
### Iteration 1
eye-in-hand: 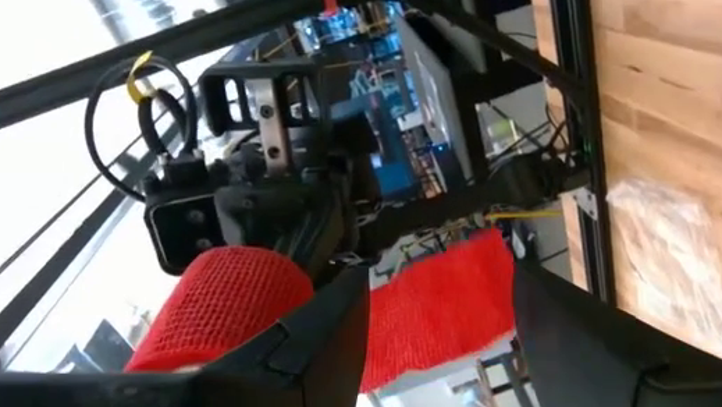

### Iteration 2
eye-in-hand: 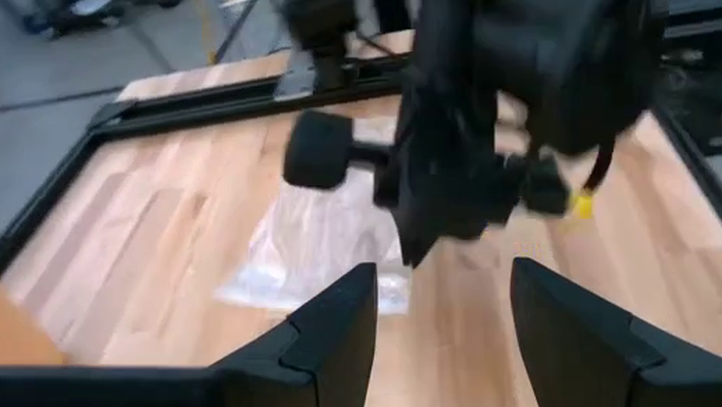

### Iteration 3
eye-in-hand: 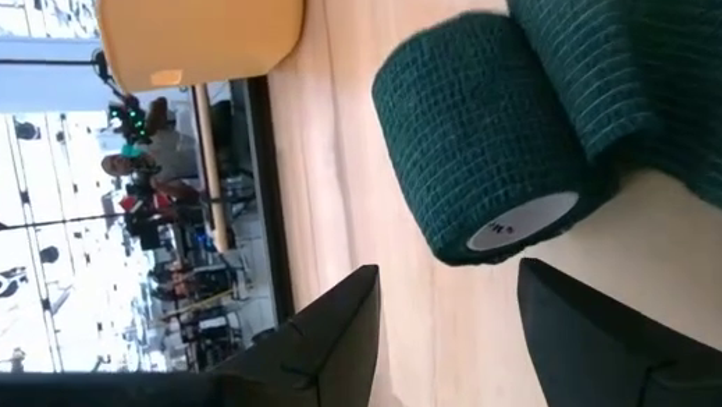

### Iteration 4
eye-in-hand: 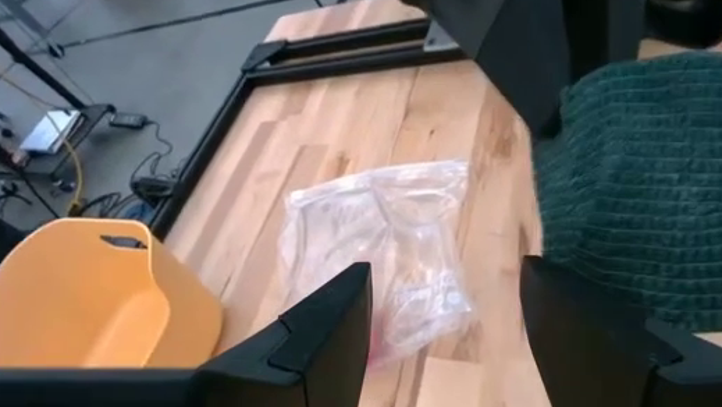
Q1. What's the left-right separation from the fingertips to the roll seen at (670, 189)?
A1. 0.036m to the right

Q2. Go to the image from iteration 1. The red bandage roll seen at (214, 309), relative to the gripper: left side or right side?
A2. Left

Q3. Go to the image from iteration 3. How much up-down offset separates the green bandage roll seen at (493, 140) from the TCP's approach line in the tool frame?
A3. 0.035m up

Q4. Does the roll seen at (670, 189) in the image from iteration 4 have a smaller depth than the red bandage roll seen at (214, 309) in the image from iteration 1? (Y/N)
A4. Y

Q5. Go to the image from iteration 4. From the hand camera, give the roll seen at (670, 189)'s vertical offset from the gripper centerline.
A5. 0.032m up

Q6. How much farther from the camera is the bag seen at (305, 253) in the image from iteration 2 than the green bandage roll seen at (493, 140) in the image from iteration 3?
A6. 0.336m

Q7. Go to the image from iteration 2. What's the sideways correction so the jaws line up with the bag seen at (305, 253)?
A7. 0.108m to the left

